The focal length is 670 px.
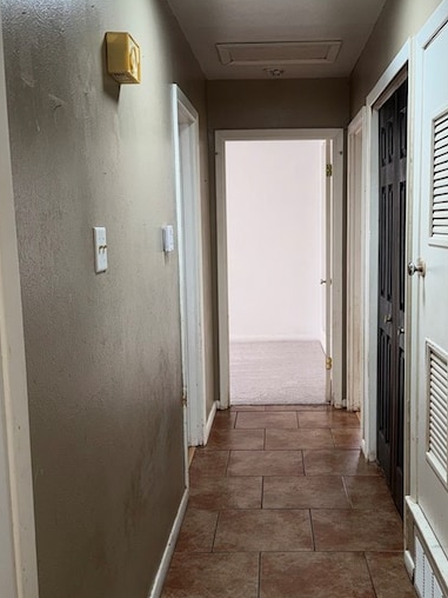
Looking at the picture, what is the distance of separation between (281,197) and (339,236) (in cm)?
292

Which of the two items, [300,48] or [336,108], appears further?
[336,108]

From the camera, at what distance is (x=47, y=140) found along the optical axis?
4.70ft

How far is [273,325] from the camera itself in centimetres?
781

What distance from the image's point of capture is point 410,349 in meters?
2.59

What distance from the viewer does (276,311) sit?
307 inches

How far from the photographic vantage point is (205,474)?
148 inches

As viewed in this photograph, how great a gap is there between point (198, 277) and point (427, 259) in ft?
6.54

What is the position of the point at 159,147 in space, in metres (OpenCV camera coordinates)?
(-0.27, -0.62, 2.81)

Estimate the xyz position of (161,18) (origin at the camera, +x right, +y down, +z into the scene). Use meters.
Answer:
(-0.26, -1.20, 2.92)

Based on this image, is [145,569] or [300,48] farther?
[300,48]

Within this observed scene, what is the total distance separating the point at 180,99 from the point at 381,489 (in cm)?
227

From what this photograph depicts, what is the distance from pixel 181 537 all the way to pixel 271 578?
0.55 meters

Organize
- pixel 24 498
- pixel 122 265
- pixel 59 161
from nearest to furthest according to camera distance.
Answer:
1. pixel 24 498
2. pixel 59 161
3. pixel 122 265

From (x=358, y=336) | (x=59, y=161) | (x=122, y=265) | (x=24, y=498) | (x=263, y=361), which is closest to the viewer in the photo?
(x=24, y=498)

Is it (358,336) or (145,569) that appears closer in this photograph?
(145,569)

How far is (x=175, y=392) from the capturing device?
310cm

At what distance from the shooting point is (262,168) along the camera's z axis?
24.9 ft

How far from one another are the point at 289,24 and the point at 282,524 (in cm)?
248

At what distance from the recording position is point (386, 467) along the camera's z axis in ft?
11.7

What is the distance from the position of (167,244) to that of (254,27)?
135 cm

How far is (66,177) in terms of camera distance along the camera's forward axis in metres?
1.55

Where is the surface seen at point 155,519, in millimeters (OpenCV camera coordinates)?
(-259, 843, 2546)
